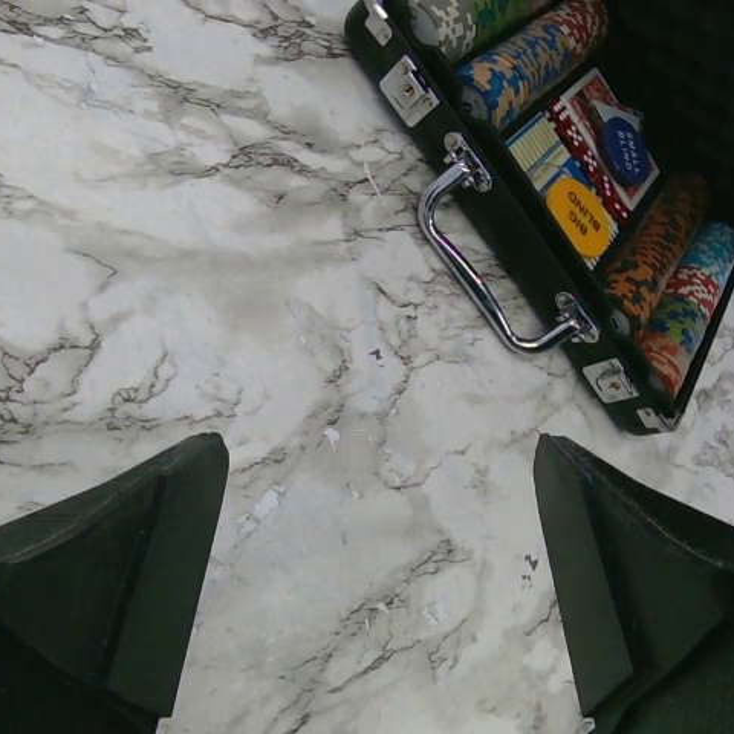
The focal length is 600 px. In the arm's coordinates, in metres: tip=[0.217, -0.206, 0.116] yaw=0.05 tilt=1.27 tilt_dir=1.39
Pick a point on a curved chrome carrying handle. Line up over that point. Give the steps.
Curved chrome carrying handle: at (467, 172)
Going straight down, the gripper lands at: (229, 493)
Error right in the picture ≈ 0.096 m
Error up in the picture ≈ 0.165 m
Picture right, in the arm's axes = (cos(yaw), sin(yaw)) = (cos(0.05), sin(0.05)) = (0.999, 0.050)
Picture up, in the arm's axes = (-sin(yaw), cos(yaw)) = (-0.050, 0.999)
Move = error right * picture right + error up * picture up = 0.096 * (0.999, 0.050) + 0.165 * (-0.050, 0.999) = (0.088, 0.170) m
Goal = tip + move = (0.217, -0.206) + (0.088, 0.170) = (0.305, -0.036) m
Distance to move = sqrt(0.088^2 + 0.170^2) = 0.191 m
Lined up before moving (within 0.02 m)? 0.191 >= 0.02, so no
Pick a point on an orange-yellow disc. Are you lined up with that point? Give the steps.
Orange-yellow disc: at (578, 213)
Going straight down, the gripper lands at: (229, 493)
Error right in the picture ≈ 0.173 m
Error up in the picture ≈ 0.165 m
Picture right, in the arm's axes = (cos(yaw), sin(yaw)) = (cos(0.05), sin(0.05)) = (0.999, 0.050)
Picture up, in the arm's axes = (-sin(yaw), cos(yaw)) = (-0.050, 0.999)
Move = error right * picture right + error up * picture up = 0.173 * (0.999, 0.050) + 0.165 * (-0.050, 0.999) = (0.165, 0.173) m
Goal = tip + move = (0.217, -0.206) + (0.165, 0.173) = (0.382, -0.033) m
Distance to move = sqrt(0.165^2 + 0.173^2) = 0.239 m
Lined up (within 0.02 m)? 0.239 >= 0.02, so no
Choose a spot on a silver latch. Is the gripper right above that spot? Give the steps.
Silver latch: at (412, 100)
Going straight down, the gripper lands at: (229, 493)
Error right in the picture ≈ 0.065 m
Error up in the picture ≈ 0.197 m
Picture right, in the arm's axes = (cos(yaw), sin(yaw)) = (cos(0.05), sin(0.05)) = (0.999, 0.050)
Picture up, in the arm's axes = (-sin(yaw), cos(yaw)) = (-0.050, 0.999)
Move = error right * picture right + error up * picture up = 0.065 * (0.999, 0.050) + 0.197 * (-0.050, 0.999) = (0.055, 0.200) m
Goal = tip + move = (0.217, -0.206) + (0.055, 0.200) = (0.272, -0.006) m
Distance to move = sqrt(0.055^2 + 0.200^2) = 0.207 m
Lined up (within 0.02 m)? 0.207 >= 0.02, so no
